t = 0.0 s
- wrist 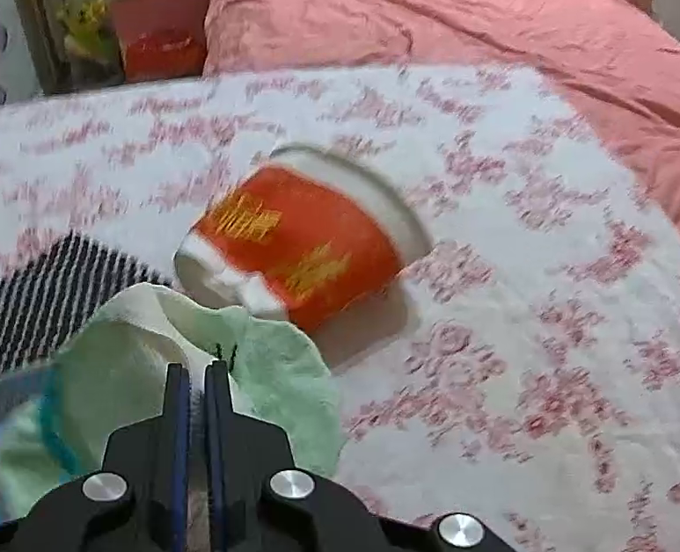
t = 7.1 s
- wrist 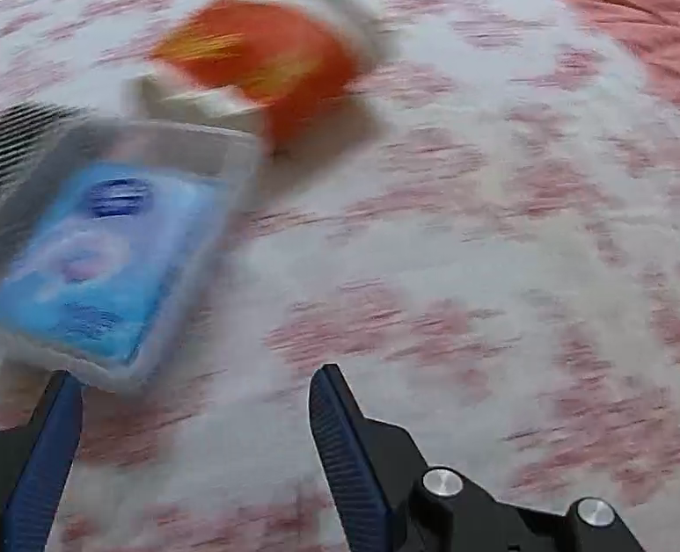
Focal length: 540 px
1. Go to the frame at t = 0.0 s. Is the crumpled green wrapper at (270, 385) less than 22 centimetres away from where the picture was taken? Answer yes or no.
yes
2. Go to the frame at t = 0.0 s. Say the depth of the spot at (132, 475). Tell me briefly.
Somewhere near 8.1 centimetres.
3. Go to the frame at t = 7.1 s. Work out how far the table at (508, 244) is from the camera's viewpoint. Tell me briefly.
Maybe 18.1 centimetres.
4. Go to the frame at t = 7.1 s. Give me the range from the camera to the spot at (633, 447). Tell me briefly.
The camera is 13.7 centimetres from the spot at (633, 447).
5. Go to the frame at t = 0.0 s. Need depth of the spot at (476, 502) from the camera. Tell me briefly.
Maybe 17.1 centimetres.
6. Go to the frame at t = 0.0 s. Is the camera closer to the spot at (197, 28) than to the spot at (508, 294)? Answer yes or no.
no
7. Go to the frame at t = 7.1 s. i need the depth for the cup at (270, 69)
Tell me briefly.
Estimated at 19.0 centimetres.
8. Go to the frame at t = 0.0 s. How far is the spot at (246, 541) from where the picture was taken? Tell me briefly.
7.3 centimetres, roughly.
